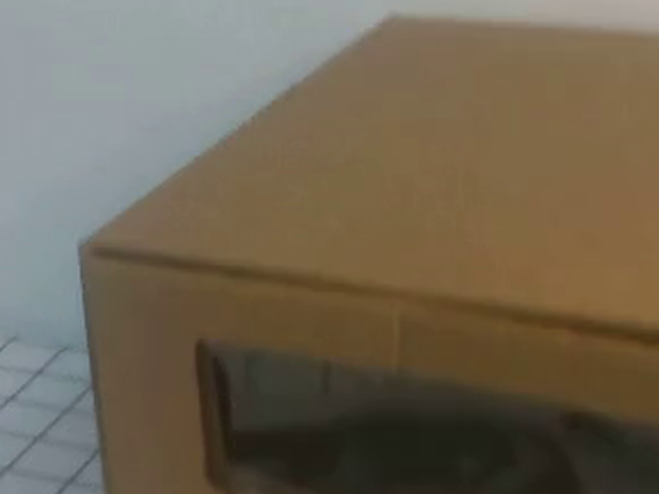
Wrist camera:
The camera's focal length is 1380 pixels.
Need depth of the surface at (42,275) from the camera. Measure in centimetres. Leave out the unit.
105.6
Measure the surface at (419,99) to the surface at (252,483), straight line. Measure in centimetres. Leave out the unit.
23.2
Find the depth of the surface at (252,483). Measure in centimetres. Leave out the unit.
55.7
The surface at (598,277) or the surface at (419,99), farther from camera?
surface at (419,99)
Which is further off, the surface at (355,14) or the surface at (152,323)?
surface at (355,14)
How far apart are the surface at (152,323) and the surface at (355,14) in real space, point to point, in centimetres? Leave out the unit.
37.7
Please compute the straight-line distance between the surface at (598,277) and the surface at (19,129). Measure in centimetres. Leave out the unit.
61.2
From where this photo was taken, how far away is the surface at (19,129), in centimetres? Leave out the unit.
100.7
